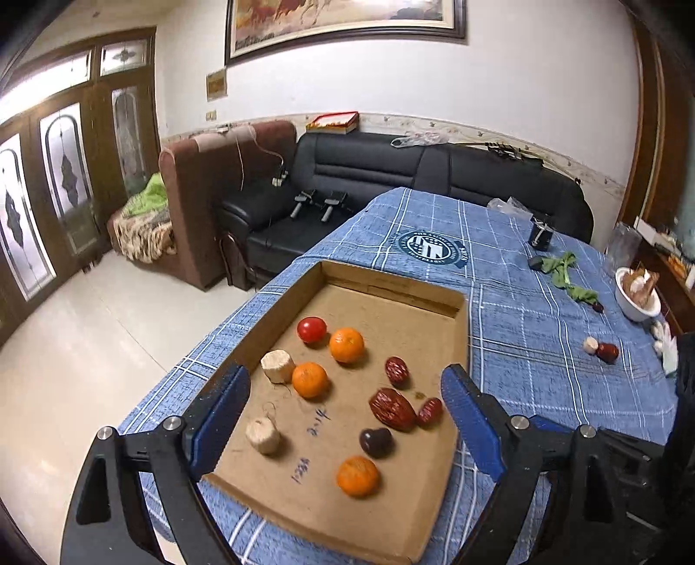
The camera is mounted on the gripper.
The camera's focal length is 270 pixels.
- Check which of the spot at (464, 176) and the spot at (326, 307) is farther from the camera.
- The spot at (464, 176)
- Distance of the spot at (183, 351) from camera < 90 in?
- Yep
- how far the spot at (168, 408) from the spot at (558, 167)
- Approx. 73.8 in
